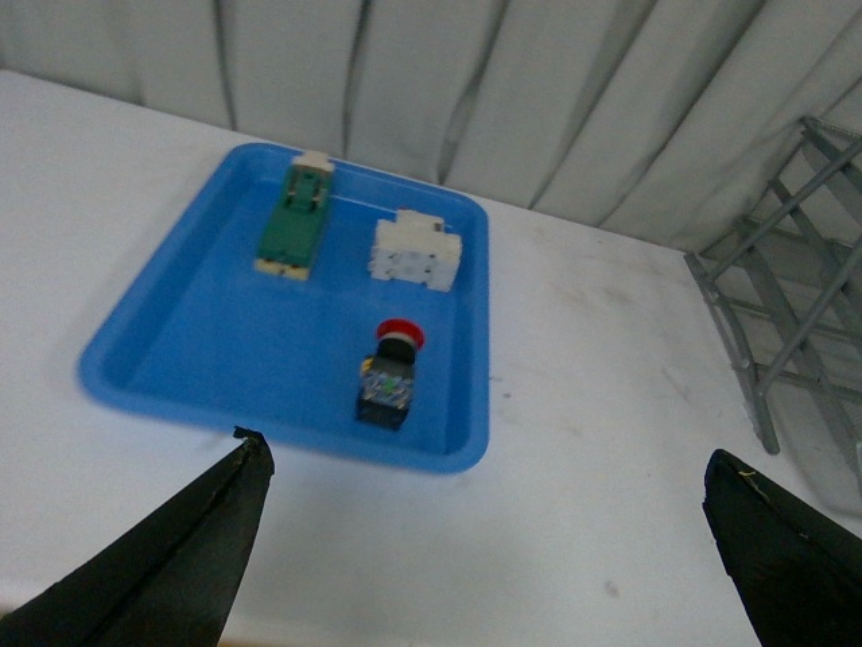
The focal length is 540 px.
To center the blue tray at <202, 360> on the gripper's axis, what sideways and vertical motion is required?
left by 17.1 cm / down by 14.0 cm
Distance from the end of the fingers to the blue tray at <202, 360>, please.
32.9 cm
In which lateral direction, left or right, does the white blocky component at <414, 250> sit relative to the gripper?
left
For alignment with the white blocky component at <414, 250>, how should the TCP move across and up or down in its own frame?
left by 2.3 cm / down by 10.4 cm
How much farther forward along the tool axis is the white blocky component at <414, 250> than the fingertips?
36.4 cm
